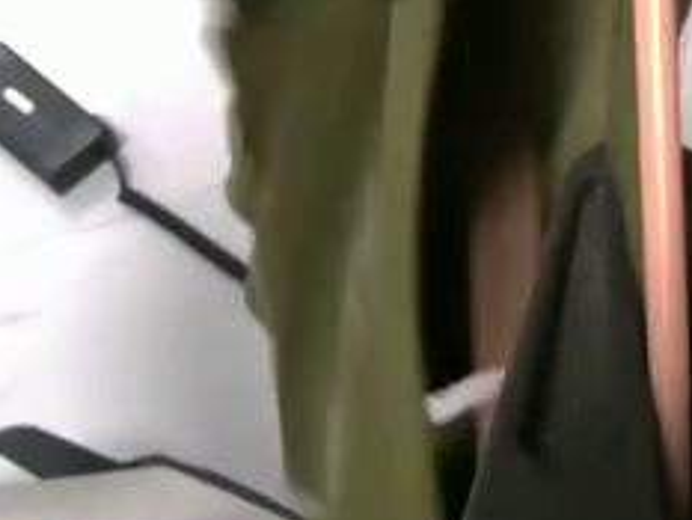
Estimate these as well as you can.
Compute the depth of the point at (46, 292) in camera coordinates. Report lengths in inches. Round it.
Around 48 in.
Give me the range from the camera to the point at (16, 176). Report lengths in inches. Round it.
Around 50 in.
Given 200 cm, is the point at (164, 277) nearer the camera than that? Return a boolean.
True
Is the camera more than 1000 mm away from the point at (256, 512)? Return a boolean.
False
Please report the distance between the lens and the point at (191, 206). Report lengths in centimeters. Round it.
Around 125 cm.
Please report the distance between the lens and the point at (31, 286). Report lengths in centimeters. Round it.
Around 122 cm.
